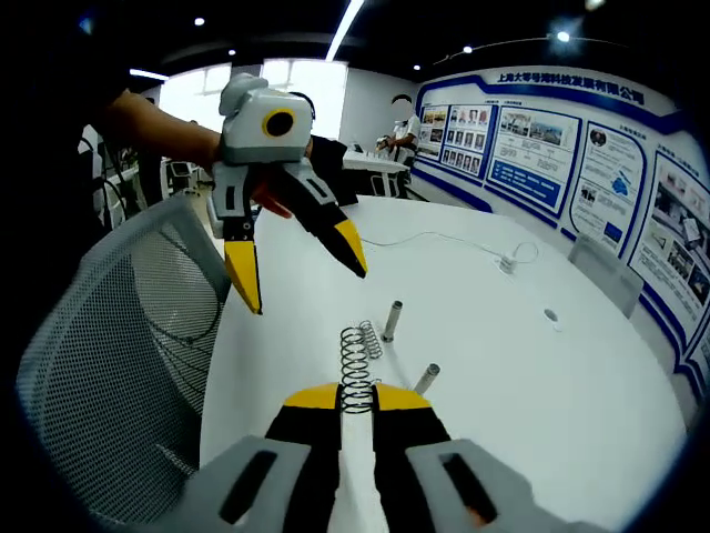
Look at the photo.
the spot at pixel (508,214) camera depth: 223.9 cm
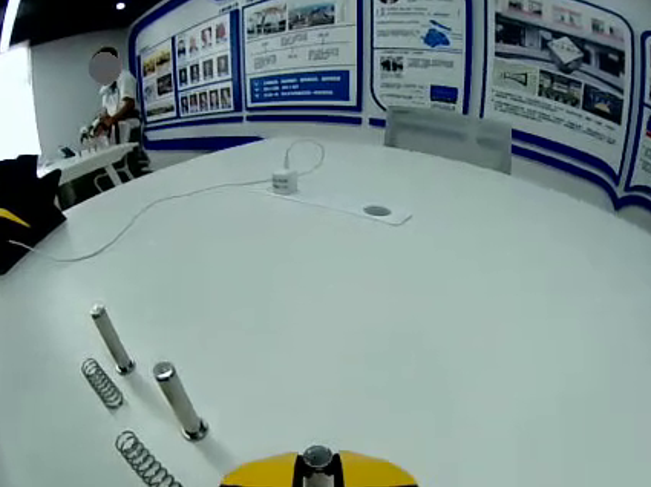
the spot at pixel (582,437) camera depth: 13.9 cm
